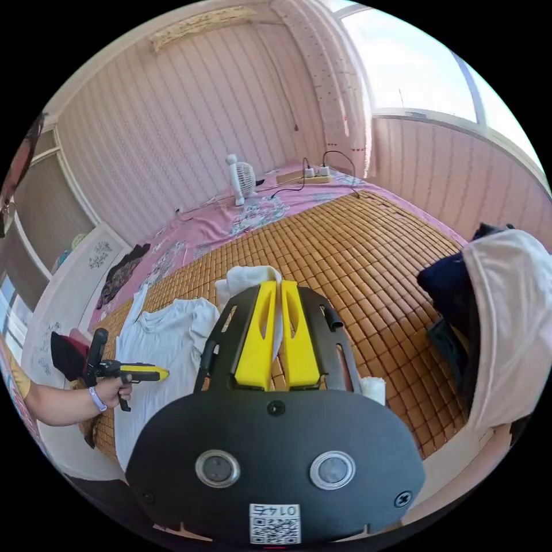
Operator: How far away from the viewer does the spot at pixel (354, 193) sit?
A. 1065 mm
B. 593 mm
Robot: B.
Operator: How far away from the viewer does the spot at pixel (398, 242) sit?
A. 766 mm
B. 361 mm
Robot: B.
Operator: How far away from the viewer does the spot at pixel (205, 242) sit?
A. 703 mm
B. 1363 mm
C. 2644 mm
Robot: A.
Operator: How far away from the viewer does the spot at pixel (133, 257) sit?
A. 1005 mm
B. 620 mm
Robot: A.
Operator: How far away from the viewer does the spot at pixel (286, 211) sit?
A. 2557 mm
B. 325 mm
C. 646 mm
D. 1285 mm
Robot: C.
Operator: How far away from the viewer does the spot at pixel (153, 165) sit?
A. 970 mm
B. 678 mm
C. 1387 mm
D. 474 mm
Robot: A.
